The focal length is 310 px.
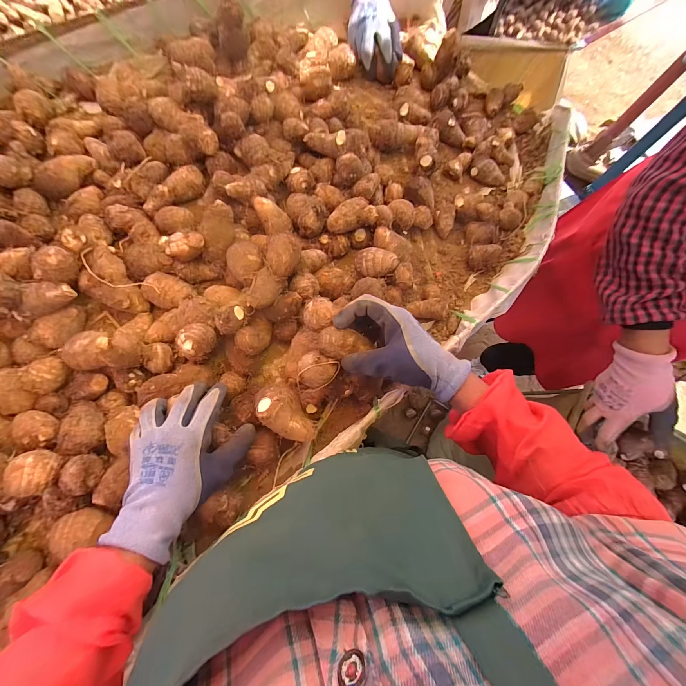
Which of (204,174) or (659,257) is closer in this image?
(659,257)

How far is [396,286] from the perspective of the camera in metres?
0.469

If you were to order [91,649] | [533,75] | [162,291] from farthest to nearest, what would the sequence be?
[533,75]
[162,291]
[91,649]

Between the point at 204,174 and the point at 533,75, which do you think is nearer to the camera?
the point at 204,174

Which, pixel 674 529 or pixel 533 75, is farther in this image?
pixel 533 75

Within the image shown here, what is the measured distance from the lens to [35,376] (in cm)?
38.4

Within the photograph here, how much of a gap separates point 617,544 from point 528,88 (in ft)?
3.931

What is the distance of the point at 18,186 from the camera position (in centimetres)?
45.2

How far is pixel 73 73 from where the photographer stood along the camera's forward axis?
0.527m

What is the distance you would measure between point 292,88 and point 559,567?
30.03 inches

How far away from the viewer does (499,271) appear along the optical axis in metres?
0.543

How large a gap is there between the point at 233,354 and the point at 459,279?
1.272ft

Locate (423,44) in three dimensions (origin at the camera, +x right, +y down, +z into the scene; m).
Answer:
(0.177, -0.661, 0.690)

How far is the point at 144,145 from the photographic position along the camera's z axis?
1.673 feet

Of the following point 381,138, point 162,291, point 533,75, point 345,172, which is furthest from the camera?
point 533,75

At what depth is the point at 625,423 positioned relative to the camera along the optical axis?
1.509ft

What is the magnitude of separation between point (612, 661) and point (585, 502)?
6.99 inches

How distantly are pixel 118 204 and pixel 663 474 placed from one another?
46.15 inches

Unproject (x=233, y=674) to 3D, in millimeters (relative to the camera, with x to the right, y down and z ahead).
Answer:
(-53, 161, 151)

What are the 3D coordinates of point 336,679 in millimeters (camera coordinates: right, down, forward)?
(-3, 148, 137)

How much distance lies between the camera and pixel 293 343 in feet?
1.445

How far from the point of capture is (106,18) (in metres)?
0.530

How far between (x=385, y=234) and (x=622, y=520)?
1.371ft
